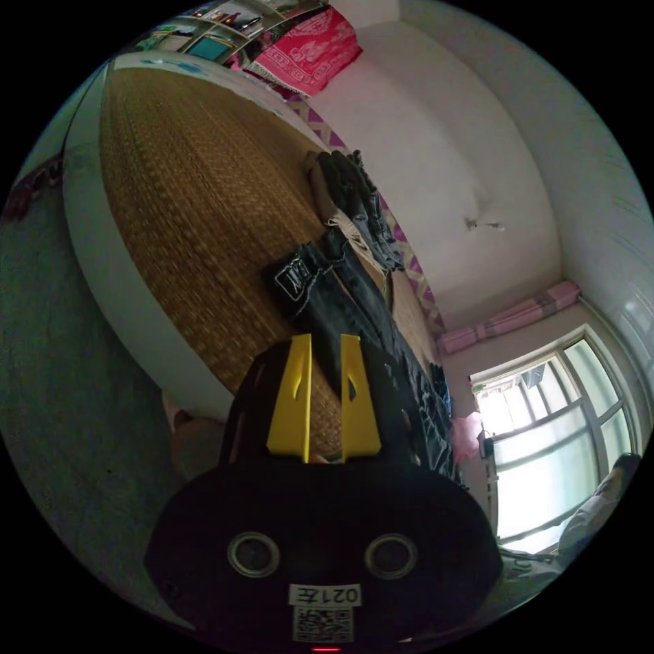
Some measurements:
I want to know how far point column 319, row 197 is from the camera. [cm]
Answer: 48.6 cm
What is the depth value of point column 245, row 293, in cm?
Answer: 20.7 cm
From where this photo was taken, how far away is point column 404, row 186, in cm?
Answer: 186.5 cm
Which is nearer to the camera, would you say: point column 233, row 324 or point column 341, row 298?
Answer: point column 233, row 324
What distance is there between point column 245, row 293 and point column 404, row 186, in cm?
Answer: 253.4 cm
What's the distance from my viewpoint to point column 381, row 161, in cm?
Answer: 176.0 cm
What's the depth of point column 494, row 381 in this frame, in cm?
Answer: 184.9 cm
